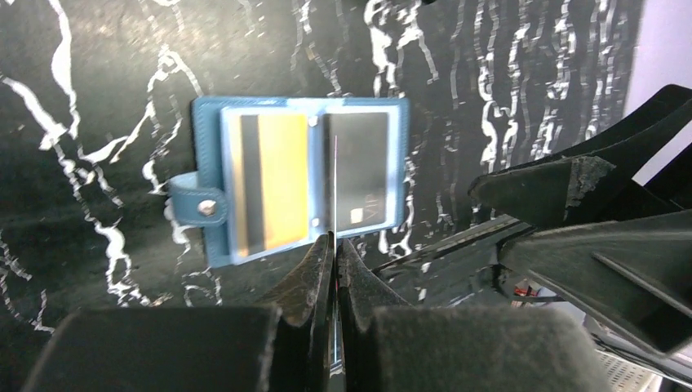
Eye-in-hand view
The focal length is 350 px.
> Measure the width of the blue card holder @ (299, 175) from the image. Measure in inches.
3.9
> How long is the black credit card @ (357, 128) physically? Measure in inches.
3.3
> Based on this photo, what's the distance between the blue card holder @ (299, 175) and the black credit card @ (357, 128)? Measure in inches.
2.1
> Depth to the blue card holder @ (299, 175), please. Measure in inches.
9.2
